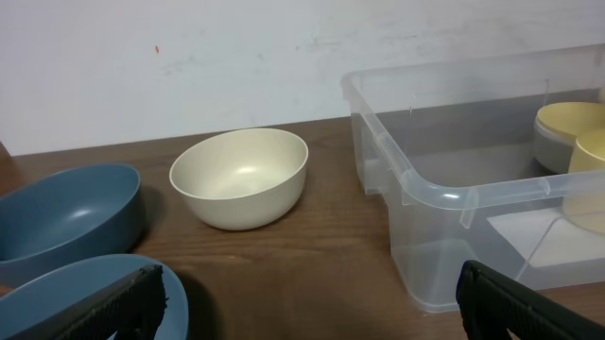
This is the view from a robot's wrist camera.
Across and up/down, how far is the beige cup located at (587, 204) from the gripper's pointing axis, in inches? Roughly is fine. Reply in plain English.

In the gripper frame, pointing the fingers straight at the beige cup located at (587, 204) calls for a shift of 7 inches to the right and 1 inch down.

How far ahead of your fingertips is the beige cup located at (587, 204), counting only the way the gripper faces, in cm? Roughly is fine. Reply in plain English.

The approach-axis offset between the TCP and the beige cup located at (587, 204) is 8 centimeters.

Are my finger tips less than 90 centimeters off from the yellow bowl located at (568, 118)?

yes

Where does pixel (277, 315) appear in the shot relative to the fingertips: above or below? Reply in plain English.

Pixel (277, 315) appears below the fingertips in the shot.

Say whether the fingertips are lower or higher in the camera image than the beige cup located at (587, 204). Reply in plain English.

The fingertips are lower in the camera image.

